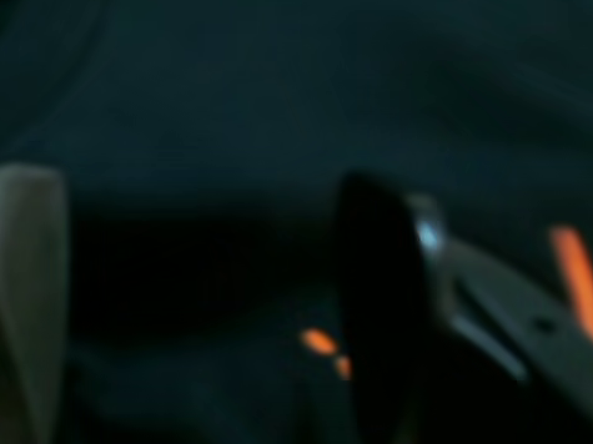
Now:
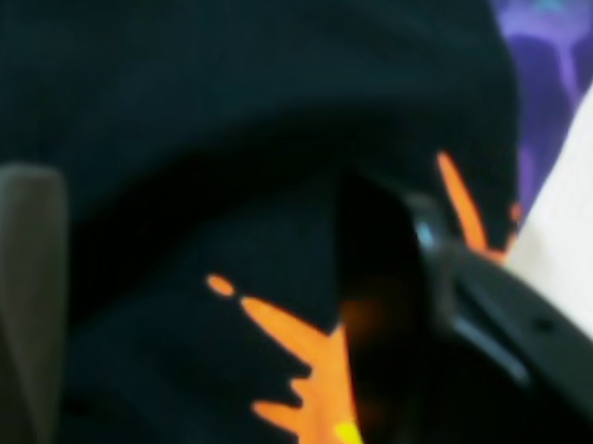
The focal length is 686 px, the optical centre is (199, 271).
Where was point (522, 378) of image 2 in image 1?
on the gripper
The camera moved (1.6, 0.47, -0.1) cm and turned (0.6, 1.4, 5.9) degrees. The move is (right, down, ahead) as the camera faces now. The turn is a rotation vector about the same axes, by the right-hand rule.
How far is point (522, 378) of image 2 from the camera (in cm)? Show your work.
Same point in image 1: it moves with the camera, so can't triangulate
Estimated depth ≈ 7.1 cm
